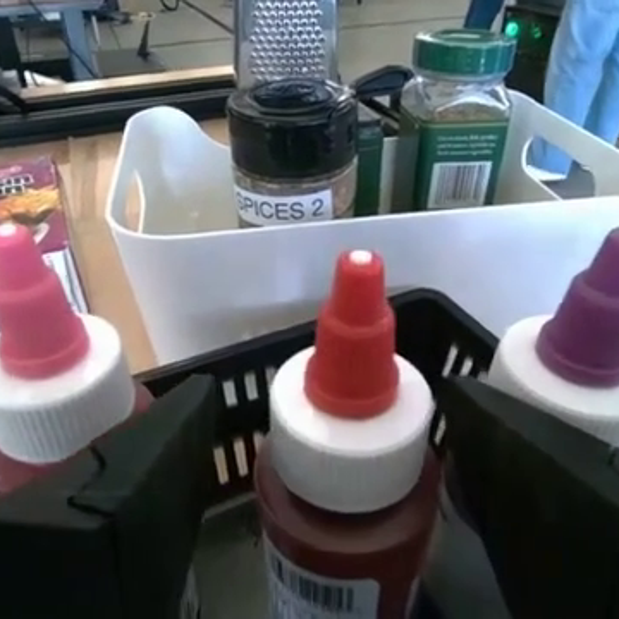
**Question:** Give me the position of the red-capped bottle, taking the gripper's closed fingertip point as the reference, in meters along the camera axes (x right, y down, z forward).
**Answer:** (-0.001, -0.009, -0.027)

